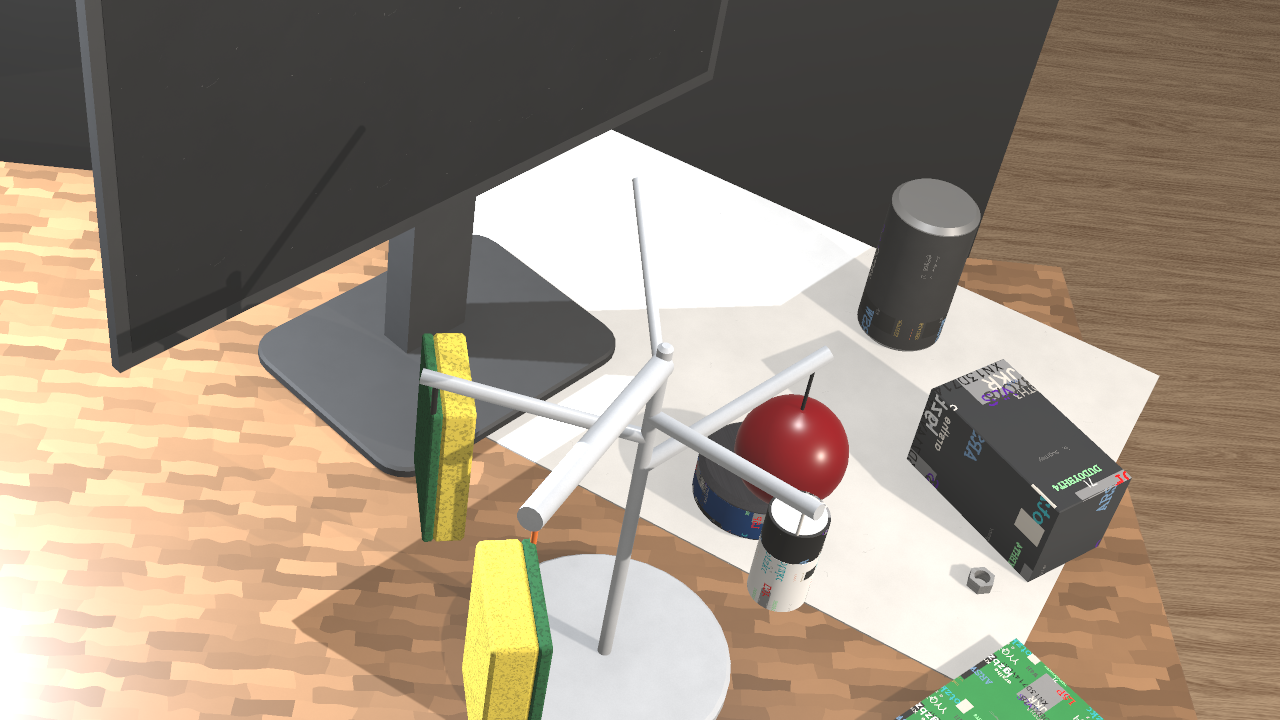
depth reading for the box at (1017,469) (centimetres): 112.5
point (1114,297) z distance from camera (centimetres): 252.1
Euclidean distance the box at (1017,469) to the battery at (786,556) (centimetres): 30.7
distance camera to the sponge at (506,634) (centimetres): 74.3
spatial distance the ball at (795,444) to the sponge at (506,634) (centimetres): 27.2
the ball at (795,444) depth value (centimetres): 96.1
